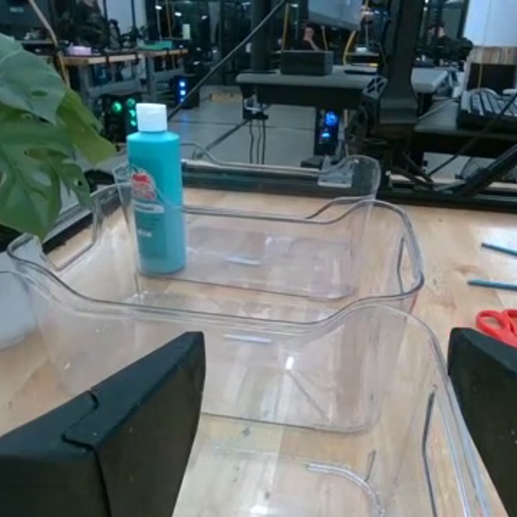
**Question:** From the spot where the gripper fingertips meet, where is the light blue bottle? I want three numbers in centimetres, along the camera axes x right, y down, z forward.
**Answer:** (-12.5, -12.6, 31.2)

